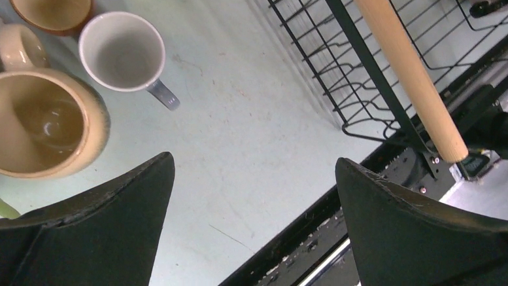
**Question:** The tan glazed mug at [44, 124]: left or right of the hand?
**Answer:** Left, judging by the image.

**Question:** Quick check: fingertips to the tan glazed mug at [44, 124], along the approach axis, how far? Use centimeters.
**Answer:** The tan glazed mug at [44, 124]: 11.1cm.

